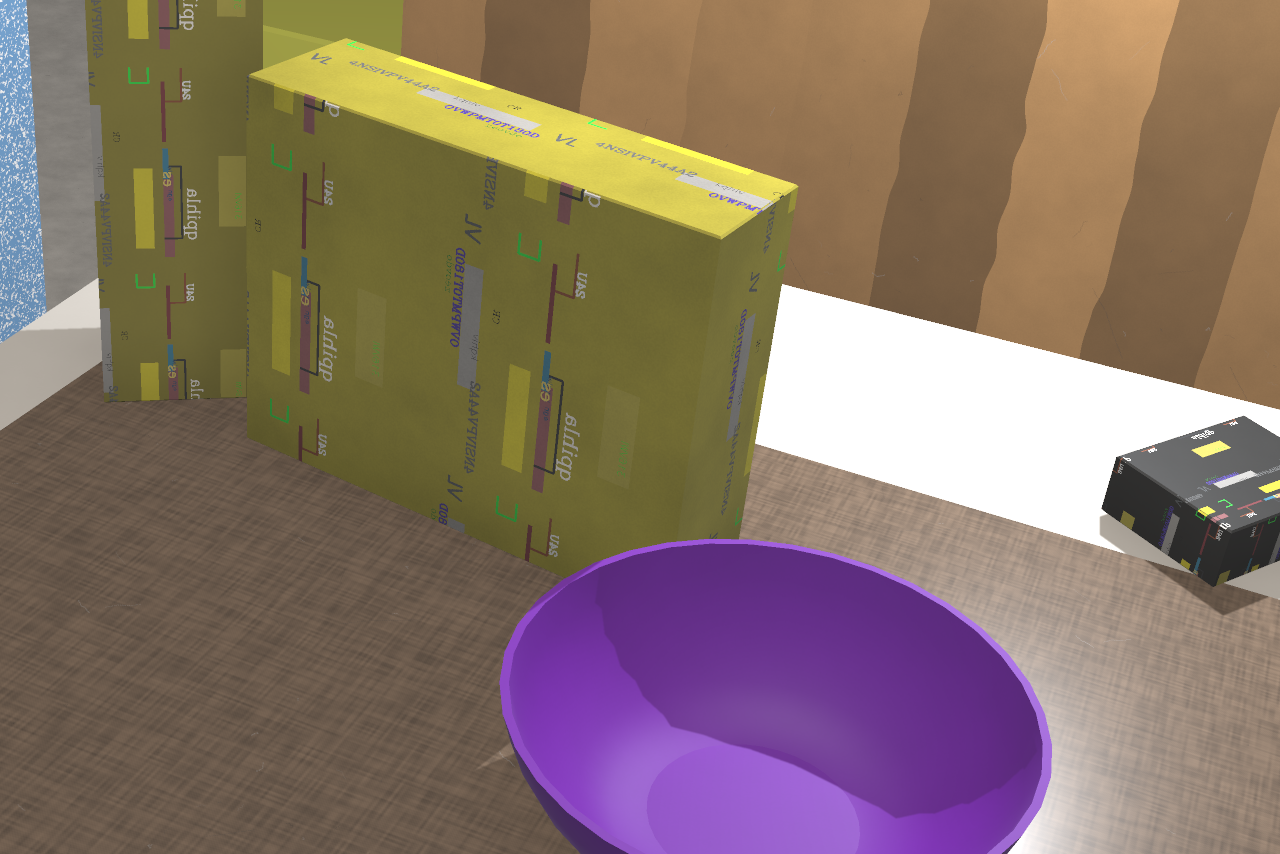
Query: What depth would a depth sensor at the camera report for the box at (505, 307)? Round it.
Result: Depth: 68 centimeters.
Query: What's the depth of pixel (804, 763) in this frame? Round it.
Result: About 63 centimeters.
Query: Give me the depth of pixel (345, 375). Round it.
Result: The camera is 73 centimeters from pixel (345, 375).
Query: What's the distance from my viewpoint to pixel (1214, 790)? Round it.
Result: Roughly 65 centimeters from the viewpoint.
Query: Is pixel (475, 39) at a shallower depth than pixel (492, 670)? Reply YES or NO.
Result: NO
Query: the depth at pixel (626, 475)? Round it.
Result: Depth: 68 centimeters.
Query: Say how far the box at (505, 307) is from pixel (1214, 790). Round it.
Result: That's roughly 31 centimeters.
